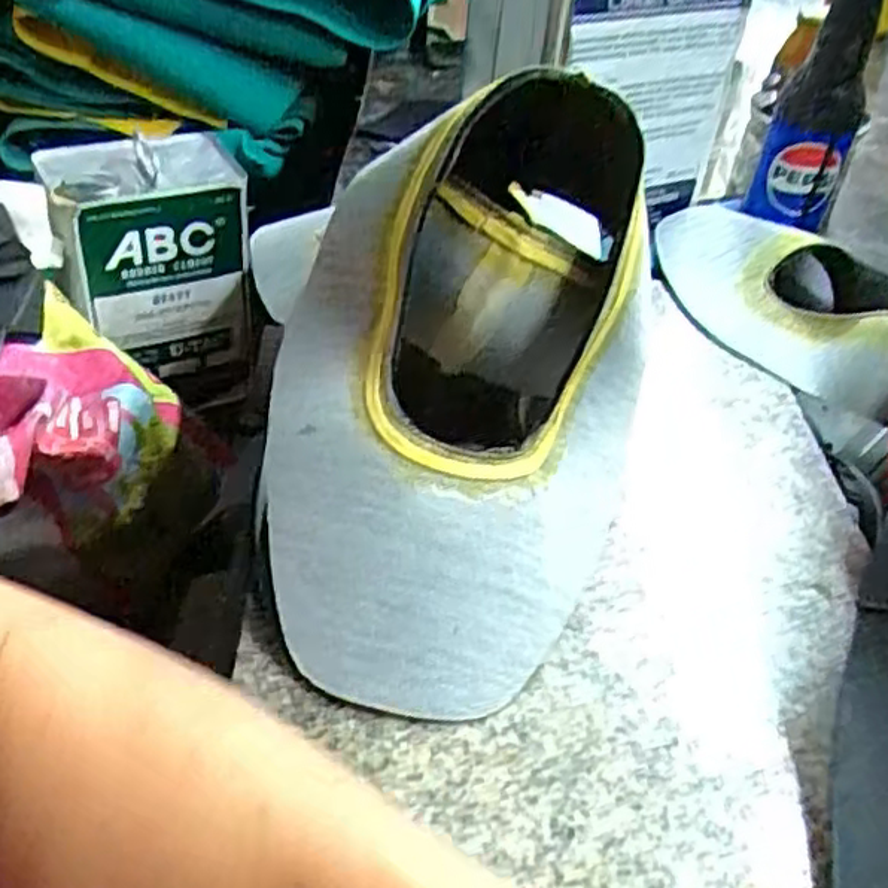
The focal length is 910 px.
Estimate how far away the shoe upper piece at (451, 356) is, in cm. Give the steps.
Endpoints: (467, 97), (467, 721)
True span ~ 24.2 cm
Apparent span = 721 - 97 = 624 px
Depth = focal length * true span / apparent span = 910 * 24.2 / 624 = 35.3 cm
